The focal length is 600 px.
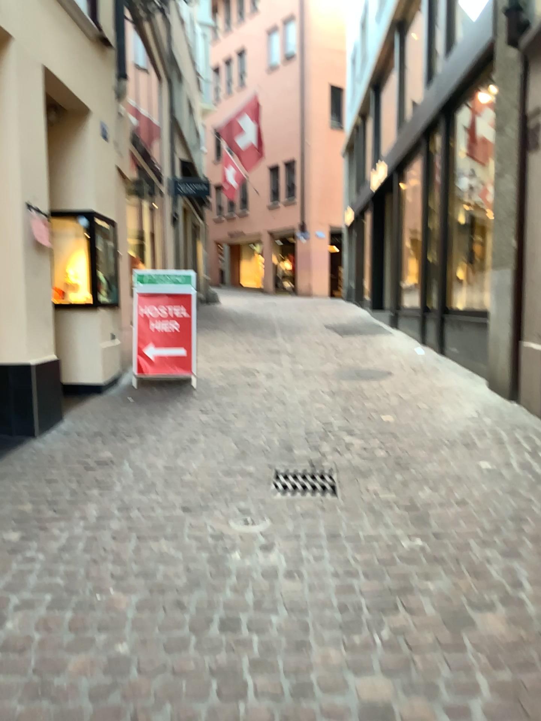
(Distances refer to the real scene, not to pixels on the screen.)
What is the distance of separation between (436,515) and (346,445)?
1.21 meters

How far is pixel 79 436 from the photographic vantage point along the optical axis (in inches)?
163

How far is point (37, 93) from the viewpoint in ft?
14.3

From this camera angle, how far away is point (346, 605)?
2143 millimetres

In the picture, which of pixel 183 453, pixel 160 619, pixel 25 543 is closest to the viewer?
pixel 160 619

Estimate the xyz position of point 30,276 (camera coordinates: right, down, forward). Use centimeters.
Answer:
(-173, -55, 433)

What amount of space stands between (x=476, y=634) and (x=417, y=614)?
0.20 m

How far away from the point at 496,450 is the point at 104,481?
93.2 inches

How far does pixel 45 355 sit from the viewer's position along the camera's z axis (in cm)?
452

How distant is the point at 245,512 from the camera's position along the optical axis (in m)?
2.94

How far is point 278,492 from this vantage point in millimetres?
3195

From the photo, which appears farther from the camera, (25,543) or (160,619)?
(25,543)

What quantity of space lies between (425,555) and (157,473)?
1638 millimetres

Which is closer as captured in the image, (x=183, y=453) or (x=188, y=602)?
(x=188, y=602)

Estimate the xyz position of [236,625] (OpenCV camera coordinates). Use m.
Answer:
(-0.11, 0.93, 2.03)

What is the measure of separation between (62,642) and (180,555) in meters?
0.65

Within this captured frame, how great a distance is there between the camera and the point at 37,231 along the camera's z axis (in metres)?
4.38

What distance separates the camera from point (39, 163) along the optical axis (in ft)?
14.4

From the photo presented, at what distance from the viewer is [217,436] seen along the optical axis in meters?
4.20

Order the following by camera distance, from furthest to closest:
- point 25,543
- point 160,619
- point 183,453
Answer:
point 183,453
point 25,543
point 160,619

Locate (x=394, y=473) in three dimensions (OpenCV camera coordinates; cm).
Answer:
(72, 69, 343)

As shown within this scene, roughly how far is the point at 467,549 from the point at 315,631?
0.84 m
